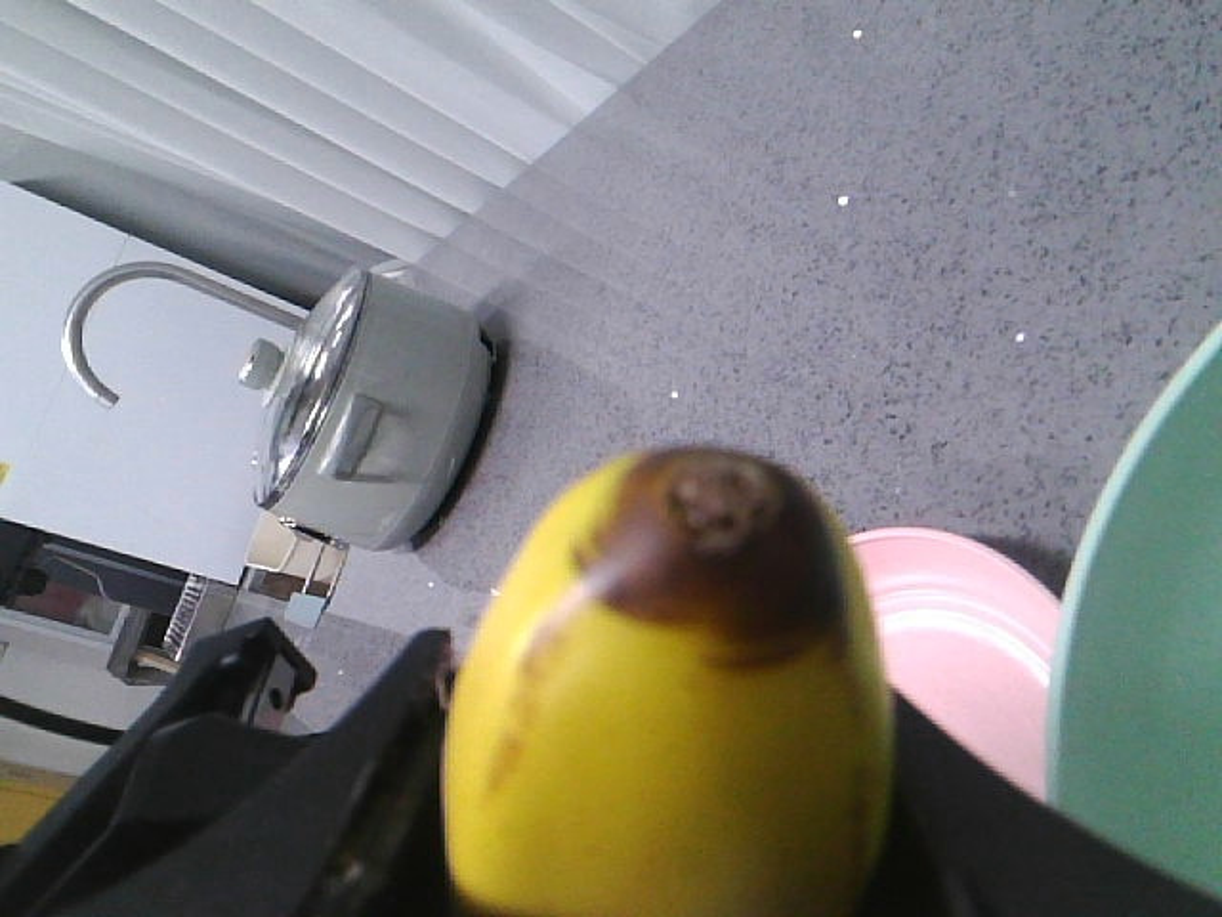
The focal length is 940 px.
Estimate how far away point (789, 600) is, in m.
0.07
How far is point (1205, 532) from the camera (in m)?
0.18
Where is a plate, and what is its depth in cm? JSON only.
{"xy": [965, 619], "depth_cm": 31.1}
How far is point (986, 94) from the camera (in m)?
0.42
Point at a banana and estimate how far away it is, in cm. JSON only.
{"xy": [669, 730], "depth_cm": 6.5}
